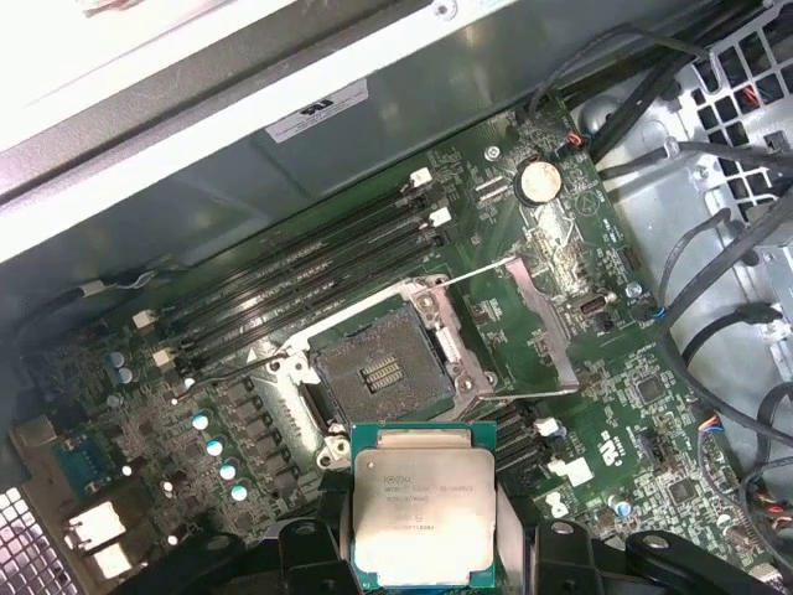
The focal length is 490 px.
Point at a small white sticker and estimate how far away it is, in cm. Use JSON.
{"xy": [295, 127], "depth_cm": 13.9}
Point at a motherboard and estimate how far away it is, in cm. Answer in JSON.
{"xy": [468, 284], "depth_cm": 25.2}
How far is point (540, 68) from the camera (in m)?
0.208
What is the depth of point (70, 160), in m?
0.096
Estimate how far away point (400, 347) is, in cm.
25.0
